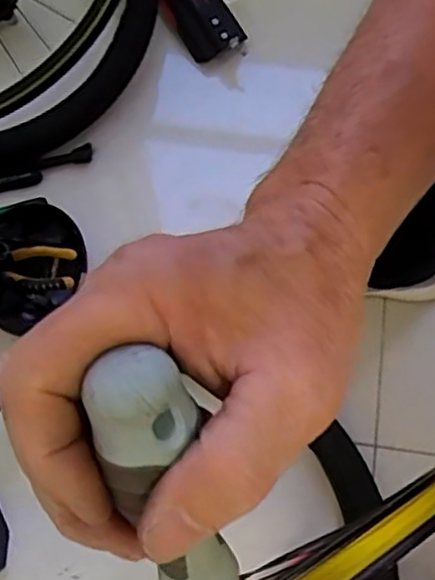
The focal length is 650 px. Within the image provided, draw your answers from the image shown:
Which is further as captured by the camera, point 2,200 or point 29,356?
point 2,200

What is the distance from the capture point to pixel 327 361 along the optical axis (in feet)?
0.619

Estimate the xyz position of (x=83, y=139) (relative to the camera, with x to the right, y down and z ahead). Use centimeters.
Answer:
(-17.8, -19.8, 87.2)

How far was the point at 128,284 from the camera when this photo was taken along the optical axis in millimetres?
181

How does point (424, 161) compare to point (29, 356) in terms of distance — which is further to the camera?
point (424, 161)

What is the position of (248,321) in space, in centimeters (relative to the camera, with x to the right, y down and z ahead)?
(0.9, 0.9, 18.8)

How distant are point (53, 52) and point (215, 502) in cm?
70.4

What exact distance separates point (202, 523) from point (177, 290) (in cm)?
6.4

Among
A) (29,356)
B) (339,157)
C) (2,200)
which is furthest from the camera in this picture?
(2,200)

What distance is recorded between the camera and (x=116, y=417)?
0.169 metres

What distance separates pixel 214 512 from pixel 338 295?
0.078 metres

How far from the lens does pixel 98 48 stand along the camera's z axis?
0.834 metres

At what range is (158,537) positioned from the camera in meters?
0.175

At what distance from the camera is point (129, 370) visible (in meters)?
0.173

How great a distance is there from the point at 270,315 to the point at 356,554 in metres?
0.170

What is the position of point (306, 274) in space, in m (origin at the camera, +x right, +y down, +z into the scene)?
(0.028, -0.004, 0.204)

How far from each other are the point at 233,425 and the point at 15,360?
0.201 ft

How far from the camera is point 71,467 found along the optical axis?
17.8cm

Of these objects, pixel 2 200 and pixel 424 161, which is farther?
pixel 2 200

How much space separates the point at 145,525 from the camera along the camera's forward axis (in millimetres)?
175

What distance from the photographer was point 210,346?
0.187m

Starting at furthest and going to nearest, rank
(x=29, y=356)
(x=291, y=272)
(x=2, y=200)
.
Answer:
(x=2, y=200)
(x=291, y=272)
(x=29, y=356)

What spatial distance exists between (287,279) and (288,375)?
32 millimetres
